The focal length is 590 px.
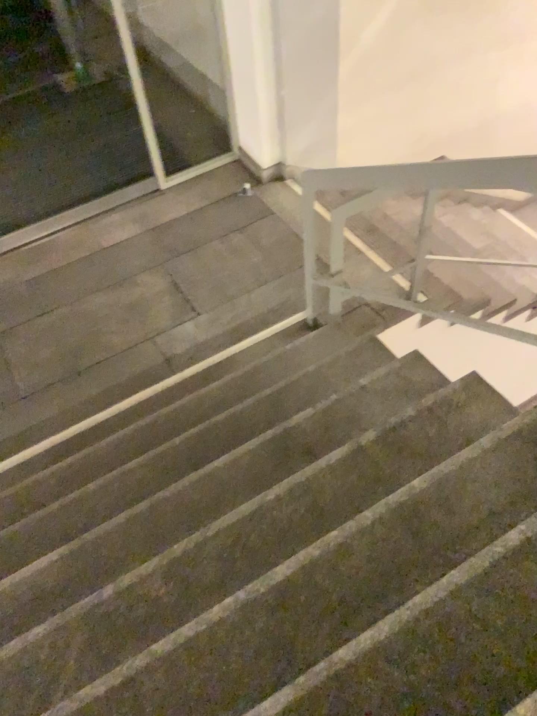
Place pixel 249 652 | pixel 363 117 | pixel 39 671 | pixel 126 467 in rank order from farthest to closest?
pixel 363 117, pixel 126 467, pixel 39 671, pixel 249 652

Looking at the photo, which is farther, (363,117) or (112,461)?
(363,117)

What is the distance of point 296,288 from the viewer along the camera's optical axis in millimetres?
3678

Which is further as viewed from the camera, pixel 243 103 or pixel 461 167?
pixel 243 103

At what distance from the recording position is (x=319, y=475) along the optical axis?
1947 millimetres

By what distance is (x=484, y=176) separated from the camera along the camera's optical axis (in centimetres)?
156

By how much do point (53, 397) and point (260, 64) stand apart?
2.41 meters

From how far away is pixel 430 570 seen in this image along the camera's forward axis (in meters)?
1.57

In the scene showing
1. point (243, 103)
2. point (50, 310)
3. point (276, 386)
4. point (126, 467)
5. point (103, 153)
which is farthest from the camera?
point (103, 153)

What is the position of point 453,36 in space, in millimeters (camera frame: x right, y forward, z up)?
(1358, 4344, 2296)

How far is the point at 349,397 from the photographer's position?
2.45 m

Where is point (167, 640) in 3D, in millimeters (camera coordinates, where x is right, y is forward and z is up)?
(-254, 1521, -742)

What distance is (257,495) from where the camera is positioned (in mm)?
2074

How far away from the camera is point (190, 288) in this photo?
3.75 metres

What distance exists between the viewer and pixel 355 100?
4277 mm

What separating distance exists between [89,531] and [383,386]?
1264 millimetres

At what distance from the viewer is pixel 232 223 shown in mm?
4141

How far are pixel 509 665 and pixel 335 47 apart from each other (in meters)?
3.67

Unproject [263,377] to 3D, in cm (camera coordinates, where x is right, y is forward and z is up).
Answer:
(-2, 285, -13)

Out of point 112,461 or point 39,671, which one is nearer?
point 39,671

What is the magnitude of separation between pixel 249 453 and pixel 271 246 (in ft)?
6.46

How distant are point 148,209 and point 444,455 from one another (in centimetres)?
306

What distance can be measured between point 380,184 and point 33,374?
2301 millimetres
